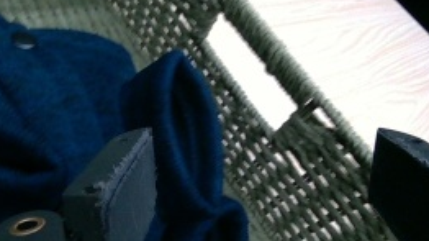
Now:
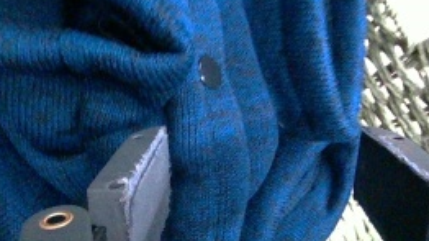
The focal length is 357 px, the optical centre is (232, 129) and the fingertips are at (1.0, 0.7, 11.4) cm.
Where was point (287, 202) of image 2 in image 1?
out of view
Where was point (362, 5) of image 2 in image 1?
[213, 114]
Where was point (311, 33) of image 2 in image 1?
[165, 141]
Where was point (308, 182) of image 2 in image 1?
out of view
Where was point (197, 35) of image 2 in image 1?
[78, 151]
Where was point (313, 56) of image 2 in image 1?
[169, 157]
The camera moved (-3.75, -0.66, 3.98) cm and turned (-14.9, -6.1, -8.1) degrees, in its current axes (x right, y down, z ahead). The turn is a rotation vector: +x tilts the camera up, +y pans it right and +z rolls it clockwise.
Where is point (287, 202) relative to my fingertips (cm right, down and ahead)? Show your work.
Match in image 1: out of view, so can't triangulate
Depth ≈ 15.3 cm
Right of the camera = (x − centre x) × depth ÷ focal length = (287 − 232) × 15.3 ÷ 357 = 2.4 cm
Down from the camera = (y − centre y) × depth ÷ focal length = (202 − 129) × 15.3 ÷ 357 = 3.1 cm
From the fingertips = (right, down, depth) − fingertips = (2.4, 3.1, 15.3) − (1.0, 0.7, 11.4) = (1.4, 2.4, 3.9) cm
Between the fingers? no
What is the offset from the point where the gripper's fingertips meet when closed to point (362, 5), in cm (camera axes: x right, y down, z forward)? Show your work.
Match in image 1: (213, 114)
Lens distortion: small
Corrected for the turn = (213, 114) rotated by (14.9, 6.1, 8.1) degrees = (260, 18)
Parallax in x = 260 − 362 = -102 px
Pixels from centre = 260 − 232 = 28 px
Depth = (focal length × move right − pixels from centre × move ahead) ÷ parallax = (357 × (-3.75) − 28 × 3.98) ÷ (-102) = (-1338.75 − 111.44) ÷ (-102) = -1450.19 ÷ (-102) = 14.2 cm
Right of the camera = (x − centre x) × depth ÷ focal length = (362 − 232) × 14.2 ÷ 357 = 5.2 cm
Down from the camera = (y − centre y) × depth ÷ focal length = (5 − 129) × 14.2 ÷ 357 = -4.9 cm
From the fingertips = (right, down, depth) − fingertips = (5.2, -4.9, 14.2) − (1.0, 0.7, 11.4) = (4.2, -5.6, 2.8) cm
Between the fingers? no
